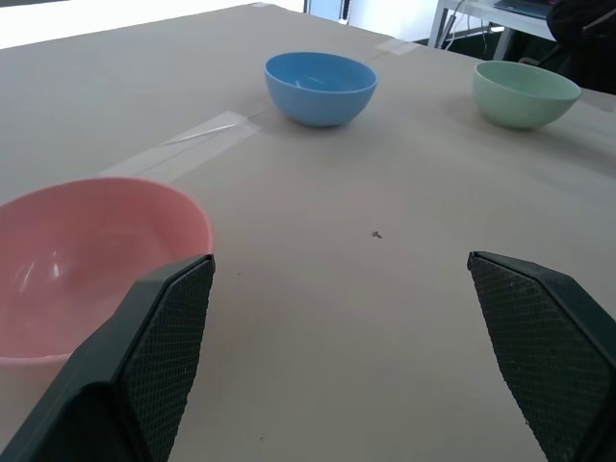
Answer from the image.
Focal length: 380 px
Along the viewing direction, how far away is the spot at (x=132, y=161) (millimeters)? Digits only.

369

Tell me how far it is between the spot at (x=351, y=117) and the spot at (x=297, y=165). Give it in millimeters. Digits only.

97

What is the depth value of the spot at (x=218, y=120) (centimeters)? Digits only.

44.4

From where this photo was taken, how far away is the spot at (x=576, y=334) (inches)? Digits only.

2.5

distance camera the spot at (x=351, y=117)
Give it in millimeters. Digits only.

431

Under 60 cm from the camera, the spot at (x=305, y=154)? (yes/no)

yes

